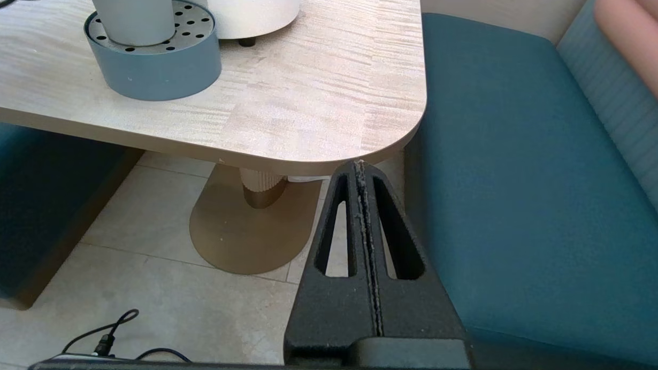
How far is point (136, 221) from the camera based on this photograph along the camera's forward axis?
1.052m

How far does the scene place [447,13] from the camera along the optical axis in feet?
4.300

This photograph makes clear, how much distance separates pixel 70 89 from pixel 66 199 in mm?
701

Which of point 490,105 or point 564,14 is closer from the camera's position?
point 490,105

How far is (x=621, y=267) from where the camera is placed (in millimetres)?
662

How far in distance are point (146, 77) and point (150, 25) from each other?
0.046 m

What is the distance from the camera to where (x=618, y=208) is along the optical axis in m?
0.763

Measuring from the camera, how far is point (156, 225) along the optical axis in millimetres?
1049

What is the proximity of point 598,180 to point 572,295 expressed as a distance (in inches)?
14.01

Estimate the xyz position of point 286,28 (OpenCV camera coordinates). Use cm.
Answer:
(-5.8, -21.2, 46.4)

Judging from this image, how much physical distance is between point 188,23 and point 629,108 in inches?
44.04

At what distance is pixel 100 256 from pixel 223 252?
34.6 cm

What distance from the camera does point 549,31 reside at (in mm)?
1269

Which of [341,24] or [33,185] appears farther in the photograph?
[33,185]

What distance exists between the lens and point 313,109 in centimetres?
35.2

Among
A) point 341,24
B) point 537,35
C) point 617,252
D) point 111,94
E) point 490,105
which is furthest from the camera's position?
point 537,35

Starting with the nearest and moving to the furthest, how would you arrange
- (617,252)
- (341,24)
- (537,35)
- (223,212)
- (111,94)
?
(111,94) → (341,24) → (617,252) → (223,212) → (537,35)

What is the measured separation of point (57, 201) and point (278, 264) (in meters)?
0.597

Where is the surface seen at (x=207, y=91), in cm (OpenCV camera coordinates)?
(-12.7, -9.7, 35.5)

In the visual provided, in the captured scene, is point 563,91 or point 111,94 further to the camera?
point 563,91

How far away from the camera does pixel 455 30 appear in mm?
1233

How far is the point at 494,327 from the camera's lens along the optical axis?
574 mm

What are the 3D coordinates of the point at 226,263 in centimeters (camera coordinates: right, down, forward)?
(-30.3, 23.1, 100.0)
